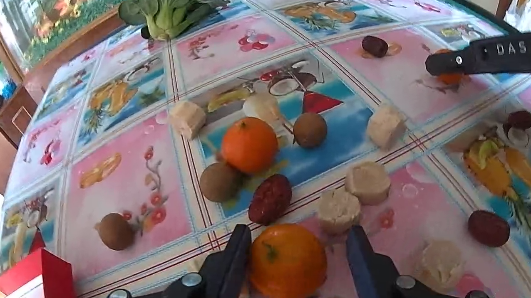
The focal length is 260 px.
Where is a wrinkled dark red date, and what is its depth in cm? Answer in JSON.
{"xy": [271, 198], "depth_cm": 13.0}
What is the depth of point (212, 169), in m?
0.137
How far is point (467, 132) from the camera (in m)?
0.161
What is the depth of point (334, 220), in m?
0.122
